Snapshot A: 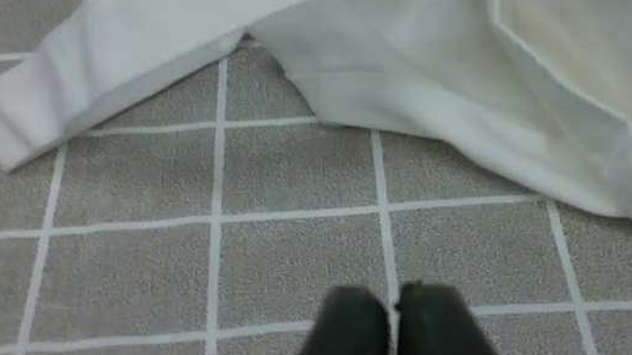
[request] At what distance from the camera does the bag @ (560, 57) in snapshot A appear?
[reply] 11.6 inches
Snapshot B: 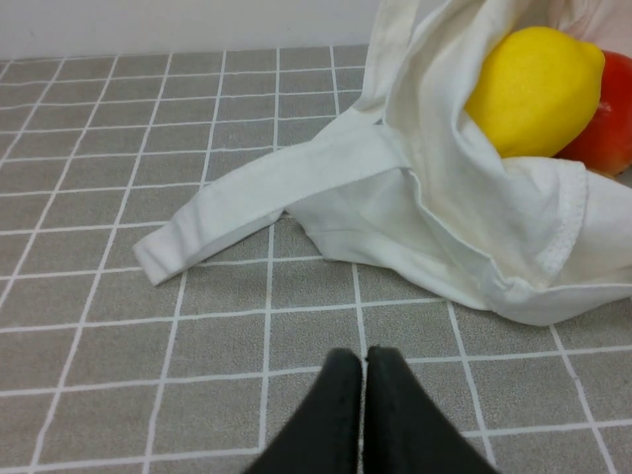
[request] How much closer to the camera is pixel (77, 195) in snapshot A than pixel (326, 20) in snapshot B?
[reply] 7.9 inches
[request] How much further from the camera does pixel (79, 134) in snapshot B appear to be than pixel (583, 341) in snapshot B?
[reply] 5.9 inches
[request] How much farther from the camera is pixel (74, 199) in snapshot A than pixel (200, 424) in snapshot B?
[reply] 2.2 inches
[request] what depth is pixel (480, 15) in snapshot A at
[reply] 11.6 inches
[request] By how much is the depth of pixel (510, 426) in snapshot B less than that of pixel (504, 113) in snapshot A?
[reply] 2.5 inches
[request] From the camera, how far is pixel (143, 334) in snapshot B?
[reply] 11.6 inches
